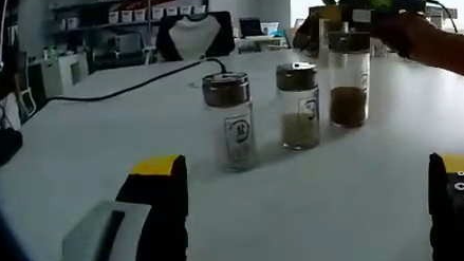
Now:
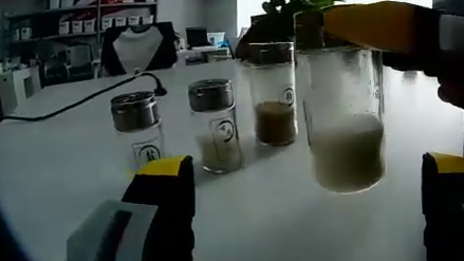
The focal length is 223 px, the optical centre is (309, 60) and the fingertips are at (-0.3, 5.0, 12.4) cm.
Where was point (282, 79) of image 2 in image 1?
[358, 66]
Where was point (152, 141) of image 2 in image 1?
[244, 116]
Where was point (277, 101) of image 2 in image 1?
[352, 87]
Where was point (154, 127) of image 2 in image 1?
[245, 104]
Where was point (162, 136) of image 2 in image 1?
[250, 114]
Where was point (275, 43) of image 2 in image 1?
[353, 32]
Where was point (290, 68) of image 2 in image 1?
[364, 55]
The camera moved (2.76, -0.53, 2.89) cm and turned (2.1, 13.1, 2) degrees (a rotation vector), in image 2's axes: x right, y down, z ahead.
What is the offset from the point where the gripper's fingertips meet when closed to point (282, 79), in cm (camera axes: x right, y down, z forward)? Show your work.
Match in image 1: (358, 66)
Lens distortion: small
With the camera's turn undone = (358, 66) rotated by (-2.1, -13.1, -2) degrees = (307, 73)
Disparity in x = 307 - 282 = 25 px
Pixels from centre = 307 - 309 = -2 px
Depth = (focal length × move right - pixels from centre × move ahead) / disparity = (223 × 2.76 - (-2) × 2.89) / 25 = (615.48 - (-5.78)) / 25 = 621.26 / 25 = 24.9 cm
Right of the camera = (x - centre x) × depth / focal length = (282 - 309) × 24.9 / 223 = -3.0 cm
Down from the camera = (y - centre y) × depth / focal length = (79 - 60) × 24.9 / 223 = 2.1 cm
Offset = (right, down, depth) - fingertips = (-3.0, 2.1, 24.9) - (-0.3, 5.0, 12.4) = (-2.7, -2.9, 12.5) cm
Between the fingers? no
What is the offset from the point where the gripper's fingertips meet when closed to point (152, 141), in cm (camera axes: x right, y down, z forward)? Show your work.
Match in image 1: (244, 116)
Lens distortion: too large to triangulate
Depth ≈ 13.3 cm
Right of the camera ≈ -12.2 cm
Down from the camera ≈ 6.3 cm
Offset = (right, down, depth) - fingertips = (-12.2, 6.3, 13.3) - (-0.3, 5.0, 12.4) = (-11.9, 1.3, 0.9) cm
Between the fingers? no
